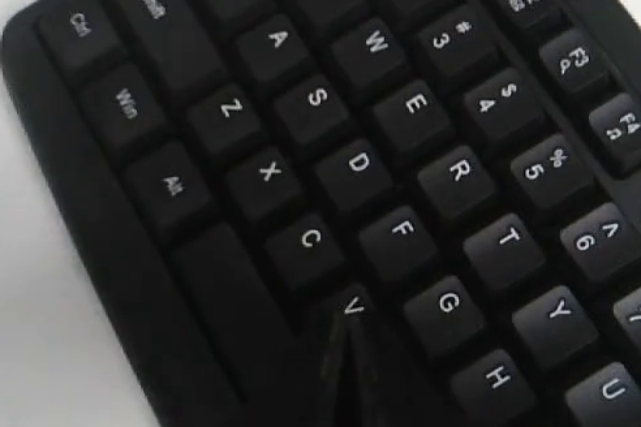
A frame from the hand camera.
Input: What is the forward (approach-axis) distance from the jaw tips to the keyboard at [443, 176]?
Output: 4 centimeters
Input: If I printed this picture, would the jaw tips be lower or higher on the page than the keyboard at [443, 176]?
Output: lower
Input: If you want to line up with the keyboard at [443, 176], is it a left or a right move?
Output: right
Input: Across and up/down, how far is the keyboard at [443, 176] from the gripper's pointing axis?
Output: right by 2 centimeters and up by 3 centimeters
